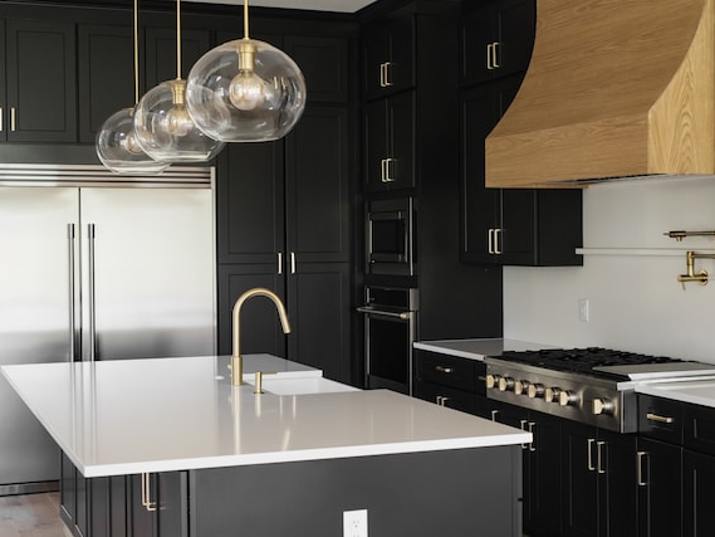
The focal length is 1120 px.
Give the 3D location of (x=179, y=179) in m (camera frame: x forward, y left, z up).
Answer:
(6.23, 1.00, 0.50)

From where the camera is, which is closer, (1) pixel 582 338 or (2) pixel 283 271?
(1) pixel 582 338

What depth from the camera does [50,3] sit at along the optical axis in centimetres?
595

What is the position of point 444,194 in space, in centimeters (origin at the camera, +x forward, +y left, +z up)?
(596, -46, 39)

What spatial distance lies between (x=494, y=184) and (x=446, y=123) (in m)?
1.15

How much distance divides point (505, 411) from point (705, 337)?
3.11 ft

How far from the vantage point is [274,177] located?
6.46 m

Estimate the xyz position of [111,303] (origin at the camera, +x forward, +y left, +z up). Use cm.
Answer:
(610, 135, -19)

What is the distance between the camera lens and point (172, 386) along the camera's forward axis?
13.4 ft

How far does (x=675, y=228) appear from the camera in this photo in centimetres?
478

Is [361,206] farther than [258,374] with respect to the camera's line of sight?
Yes

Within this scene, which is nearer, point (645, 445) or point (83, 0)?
point (645, 445)

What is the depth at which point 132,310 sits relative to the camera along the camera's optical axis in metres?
6.15

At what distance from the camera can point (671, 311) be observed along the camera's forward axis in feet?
15.8

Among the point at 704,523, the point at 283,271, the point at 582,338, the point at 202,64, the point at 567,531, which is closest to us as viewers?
the point at 202,64

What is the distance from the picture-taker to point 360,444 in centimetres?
289

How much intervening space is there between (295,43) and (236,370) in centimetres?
294

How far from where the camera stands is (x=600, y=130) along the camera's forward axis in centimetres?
419

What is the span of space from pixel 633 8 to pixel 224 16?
109 inches

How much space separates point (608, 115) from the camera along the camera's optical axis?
416 cm

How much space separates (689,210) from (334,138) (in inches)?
97.3

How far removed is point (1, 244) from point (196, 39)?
1.55 m

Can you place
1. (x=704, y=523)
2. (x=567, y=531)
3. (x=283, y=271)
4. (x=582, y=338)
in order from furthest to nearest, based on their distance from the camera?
(x=283, y=271) > (x=582, y=338) > (x=567, y=531) > (x=704, y=523)
